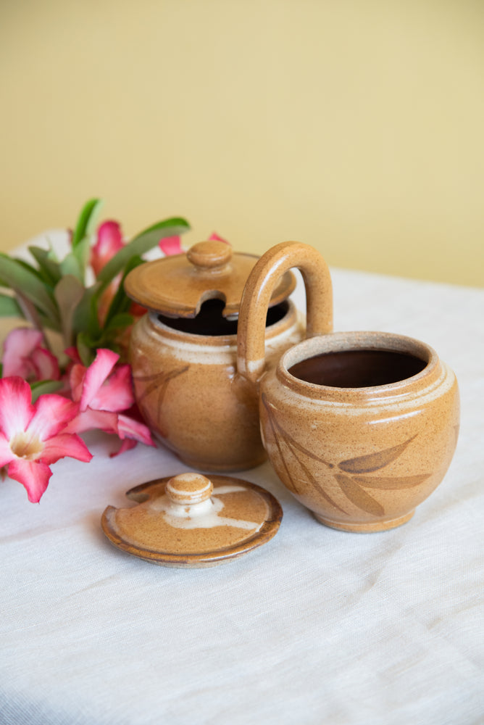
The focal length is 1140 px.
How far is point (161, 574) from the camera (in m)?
0.514
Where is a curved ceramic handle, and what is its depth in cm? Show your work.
Pixel: (263, 296)
Edges: (238, 372), (314, 249)
Size in pixels = √((314 − 238)² + (372 − 249)²) = 145 px
True size ≈ 6.9 cm
Depth = focal length × true size / size in pixels = 1140 × 6.9 / 145 = 54.2 cm
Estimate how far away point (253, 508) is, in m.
0.535
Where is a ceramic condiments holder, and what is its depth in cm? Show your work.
Pixel: (348, 412)
Edges: (248, 279), (418, 503)
Size in pixels = √((418 − 248)² + (503 − 279)²) = 281 px
True size ≈ 12.5 cm
Depth = focal length × true size / size in pixels = 1140 × 12.5 / 281 = 50.7 cm
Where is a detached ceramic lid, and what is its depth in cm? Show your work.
Pixel: (193, 520)
Edges: (103, 527), (281, 514)
Size in pixels = √((281 − 103)² + (527 − 514)²) = 178 px
True size ≈ 8.2 cm
Depth = focal length × true size / size in pixels = 1140 × 8.2 / 178 = 52.5 cm
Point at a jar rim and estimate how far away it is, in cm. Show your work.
Pixel: (356, 345)
Edges: (277, 368), (437, 358)
Size in pixels = √((437 − 277)² + (368 − 358)²) = 160 px
True size ≈ 7.6 cm
Depth = focal length × true size / size in pixels = 1140 × 7.6 / 160 = 54.1 cm
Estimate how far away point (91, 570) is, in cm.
51.9
